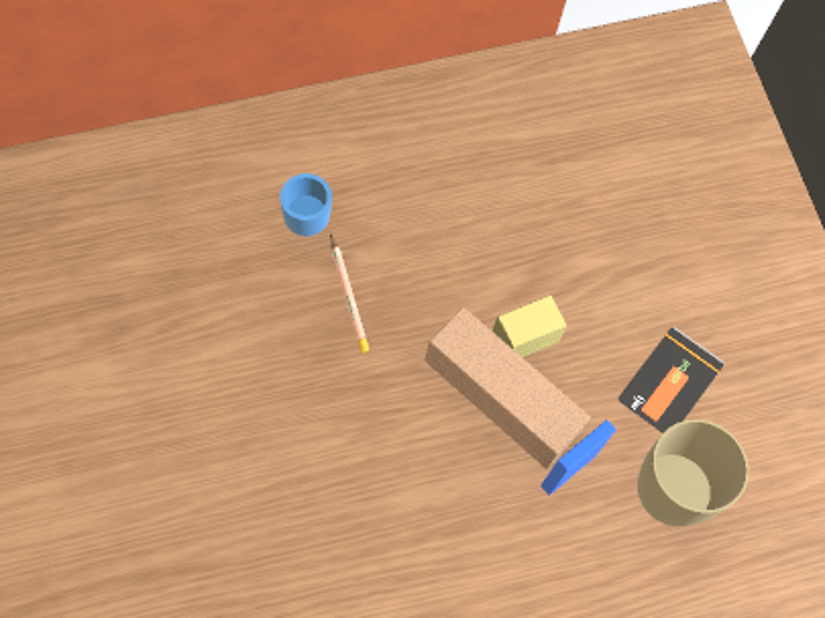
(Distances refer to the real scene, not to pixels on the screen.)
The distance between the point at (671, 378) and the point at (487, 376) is 17.2 cm.
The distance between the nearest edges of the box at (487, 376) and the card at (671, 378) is 4.6 cm.
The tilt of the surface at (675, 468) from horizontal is 1 deg.
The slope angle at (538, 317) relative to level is 0 deg.
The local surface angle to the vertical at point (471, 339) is 90 deg.
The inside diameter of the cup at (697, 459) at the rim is 6.9 cm.
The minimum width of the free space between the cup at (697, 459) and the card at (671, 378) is 1.4 cm.
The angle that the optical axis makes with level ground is 69 deg.
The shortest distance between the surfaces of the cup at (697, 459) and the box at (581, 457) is 3.2 cm.
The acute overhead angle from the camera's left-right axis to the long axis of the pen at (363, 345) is 74 deg.
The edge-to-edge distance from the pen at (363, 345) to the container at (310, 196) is 0.9 cm.
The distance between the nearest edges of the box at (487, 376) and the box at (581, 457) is 0.7 cm.
